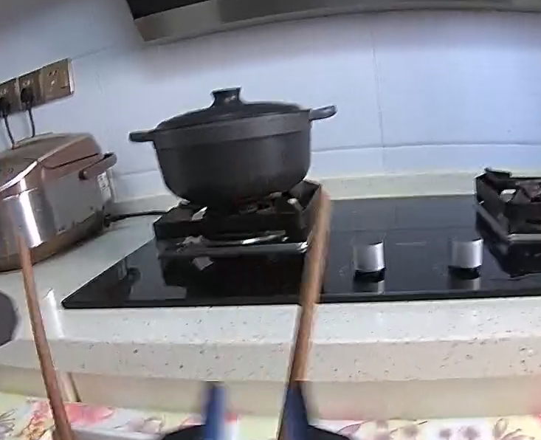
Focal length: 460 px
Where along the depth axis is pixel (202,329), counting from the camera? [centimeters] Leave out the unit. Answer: 39.7
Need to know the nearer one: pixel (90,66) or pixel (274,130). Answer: pixel (274,130)
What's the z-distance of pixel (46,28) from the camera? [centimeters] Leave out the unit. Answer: 96.5
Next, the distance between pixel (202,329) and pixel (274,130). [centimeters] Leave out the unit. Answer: 28.5
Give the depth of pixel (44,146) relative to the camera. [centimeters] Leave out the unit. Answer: 74.6
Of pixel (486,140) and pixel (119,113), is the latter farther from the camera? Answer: yep
